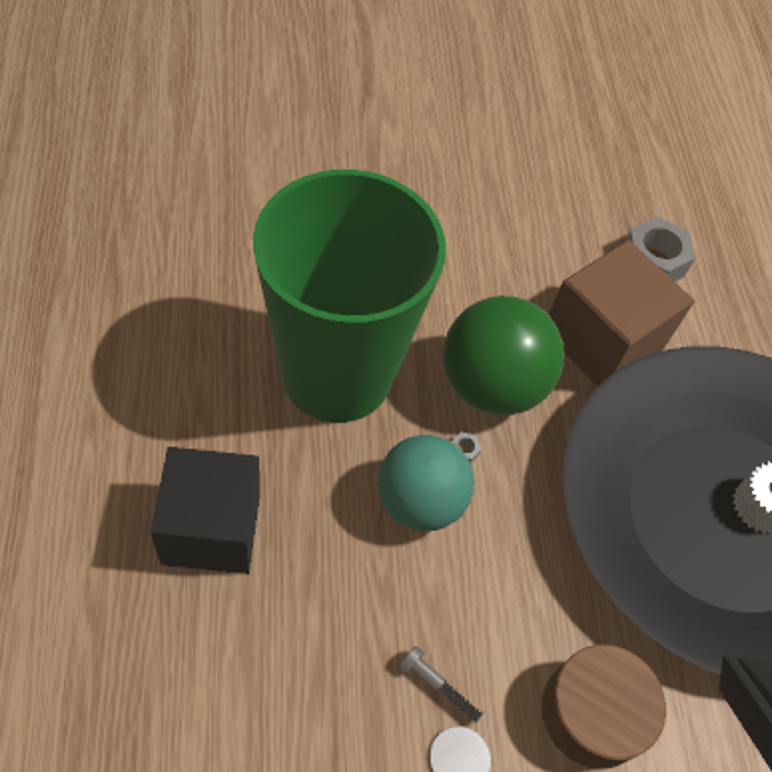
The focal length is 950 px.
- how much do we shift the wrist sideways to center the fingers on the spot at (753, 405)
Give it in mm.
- 204 mm to the right
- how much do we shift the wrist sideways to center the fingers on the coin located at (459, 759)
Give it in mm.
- 49 mm to the right
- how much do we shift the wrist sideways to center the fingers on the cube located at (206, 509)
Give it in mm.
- 54 mm to the left
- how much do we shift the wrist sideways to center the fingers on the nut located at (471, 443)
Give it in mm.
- 64 mm to the right
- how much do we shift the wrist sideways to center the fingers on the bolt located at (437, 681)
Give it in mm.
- 41 mm to the right
